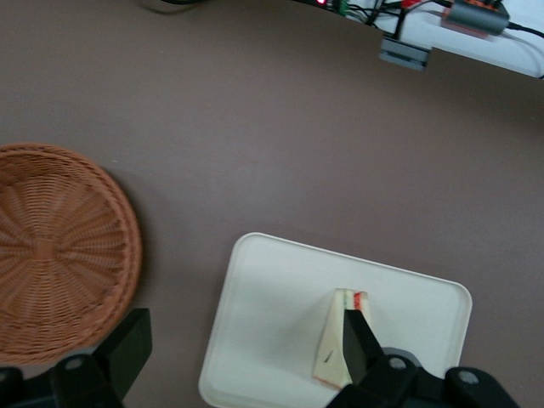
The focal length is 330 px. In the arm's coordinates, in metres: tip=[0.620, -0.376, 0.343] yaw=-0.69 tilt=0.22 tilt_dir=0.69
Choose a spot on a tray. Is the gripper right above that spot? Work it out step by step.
Tray: pixel (272, 314)
Spot straight below the gripper: (255, 254)
Error right in the image ~ 0.025 m
Error up in the image ~ -0.091 m
Image right, in the arm's axes = (cos(yaw), sin(yaw)) = (cos(-0.69), sin(-0.69)) = (0.771, -0.637)
Image up, in the arm's axes = (-sin(yaw), cos(yaw)) = (0.637, 0.771)
Move = error right * image right + error up * image up = 0.025 * (0.771, -0.637) + (-0.091) * (0.637, 0.771) = (-0.039, -0.086) m
Target = tip + move = (0.620, -0.376) + (-0.039, -0.086) = (0.581, -0.462) m
Distance to move = sqrt((-0.039)**2 + (-0.086)**2) = 0.094 m
Lined up (within 0.02 m)? 0.094 >= 0.02, so no
